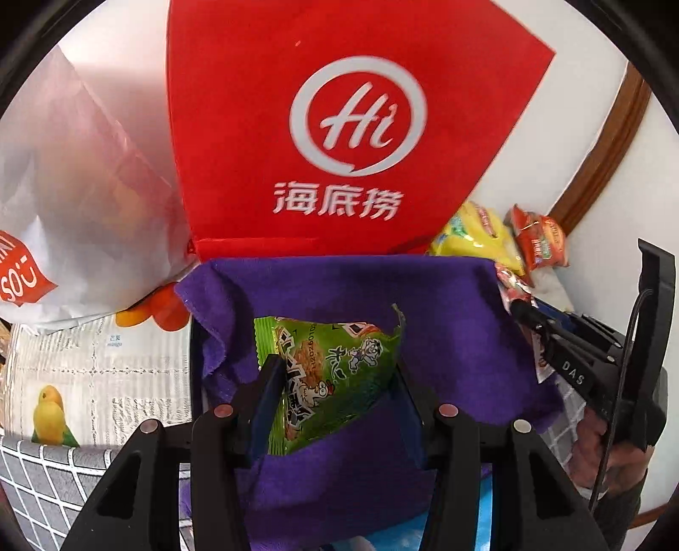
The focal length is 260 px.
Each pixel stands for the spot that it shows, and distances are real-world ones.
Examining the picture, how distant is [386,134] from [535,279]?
1.267 feet

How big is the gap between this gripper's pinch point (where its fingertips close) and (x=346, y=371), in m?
0.036

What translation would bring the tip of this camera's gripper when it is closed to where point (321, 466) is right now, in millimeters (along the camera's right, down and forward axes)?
(-9, 83, 21)

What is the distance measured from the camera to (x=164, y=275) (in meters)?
0.194

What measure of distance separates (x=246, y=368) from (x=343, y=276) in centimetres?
11.1

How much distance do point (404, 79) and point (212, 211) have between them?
5.91 inches

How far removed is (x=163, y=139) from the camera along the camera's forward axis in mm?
166

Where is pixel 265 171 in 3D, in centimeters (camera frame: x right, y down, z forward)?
(-4.4, -7.7, 14.7)

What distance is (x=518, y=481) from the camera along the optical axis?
0.041 meters

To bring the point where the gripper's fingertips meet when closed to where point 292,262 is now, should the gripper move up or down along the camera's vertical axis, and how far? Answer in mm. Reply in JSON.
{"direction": "up", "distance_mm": 60}

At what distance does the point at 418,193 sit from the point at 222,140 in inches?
5.63

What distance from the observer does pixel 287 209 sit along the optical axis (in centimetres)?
17.7

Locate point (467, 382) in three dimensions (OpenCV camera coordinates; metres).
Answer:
(0.124, 0.082, 0.213)

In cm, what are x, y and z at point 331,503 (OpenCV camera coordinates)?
(-0.2, 14.2, 13.5)

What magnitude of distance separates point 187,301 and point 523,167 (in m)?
0.502

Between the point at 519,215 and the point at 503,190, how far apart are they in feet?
0.189

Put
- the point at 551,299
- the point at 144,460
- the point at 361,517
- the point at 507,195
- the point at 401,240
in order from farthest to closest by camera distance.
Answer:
the point at 507,195, the point at 551,299, the point at 401,240, the point at 361,517, the point at 144,460

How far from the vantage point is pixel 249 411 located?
0.237 feet

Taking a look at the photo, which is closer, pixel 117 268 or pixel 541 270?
pixel 117 268

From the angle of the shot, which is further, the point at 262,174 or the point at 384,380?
the point at 262,174

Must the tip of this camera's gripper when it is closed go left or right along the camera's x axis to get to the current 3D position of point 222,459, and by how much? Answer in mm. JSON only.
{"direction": "left", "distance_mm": 28}

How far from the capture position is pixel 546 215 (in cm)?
43.9

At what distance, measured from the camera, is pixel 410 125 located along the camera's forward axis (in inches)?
5.21

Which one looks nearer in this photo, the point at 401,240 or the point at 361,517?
the point at 361,517

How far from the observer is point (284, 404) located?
0.101m

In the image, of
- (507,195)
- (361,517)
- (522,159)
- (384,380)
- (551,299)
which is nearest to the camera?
(384,380)

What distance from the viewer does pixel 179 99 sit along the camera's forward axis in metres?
0.089
